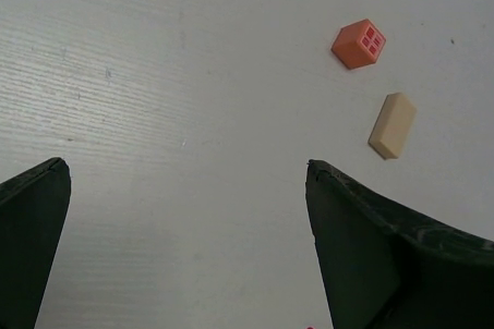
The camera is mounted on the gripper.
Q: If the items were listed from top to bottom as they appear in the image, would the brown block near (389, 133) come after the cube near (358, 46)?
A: Yes.
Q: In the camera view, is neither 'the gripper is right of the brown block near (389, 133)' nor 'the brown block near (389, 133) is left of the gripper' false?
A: No.
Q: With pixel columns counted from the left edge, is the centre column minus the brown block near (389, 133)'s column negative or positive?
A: Negative.
